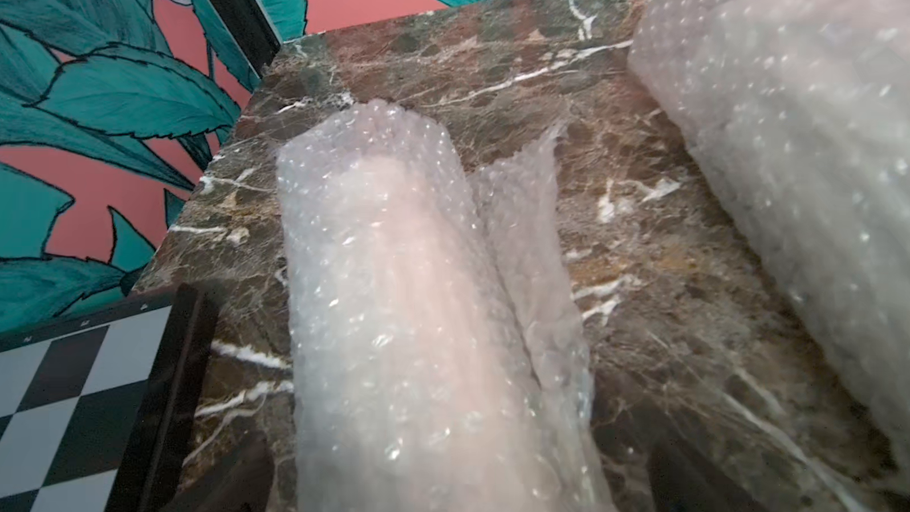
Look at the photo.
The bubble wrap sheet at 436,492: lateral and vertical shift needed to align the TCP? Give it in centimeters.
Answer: 0.5 cm left, 0.1 cm down
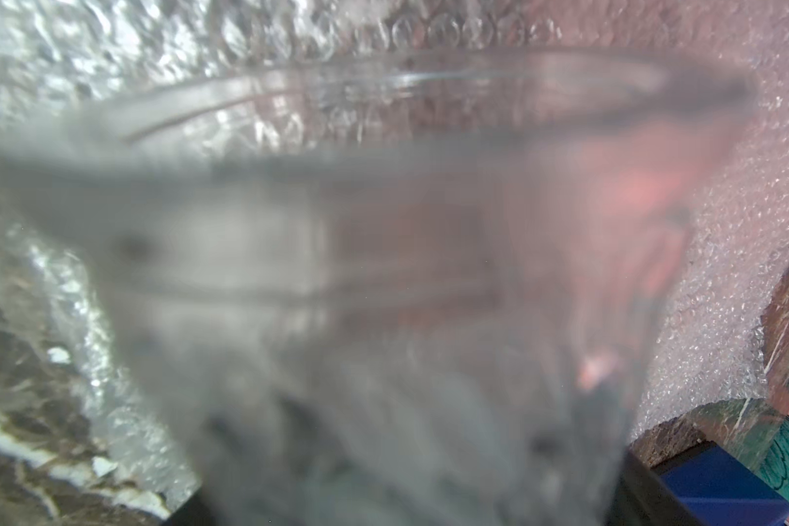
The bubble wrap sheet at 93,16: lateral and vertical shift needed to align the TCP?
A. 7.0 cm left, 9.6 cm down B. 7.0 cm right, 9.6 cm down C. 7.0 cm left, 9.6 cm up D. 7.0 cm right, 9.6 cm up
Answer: C.
